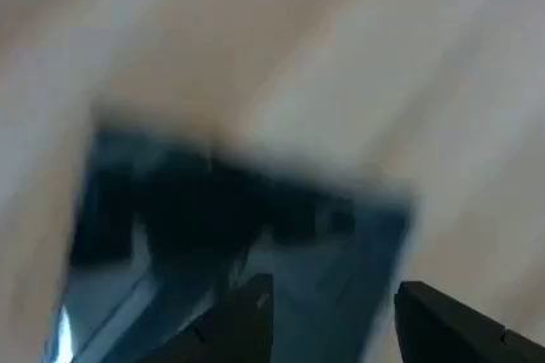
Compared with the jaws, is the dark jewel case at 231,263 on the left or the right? left
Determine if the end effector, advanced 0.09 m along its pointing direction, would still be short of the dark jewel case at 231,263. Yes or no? no
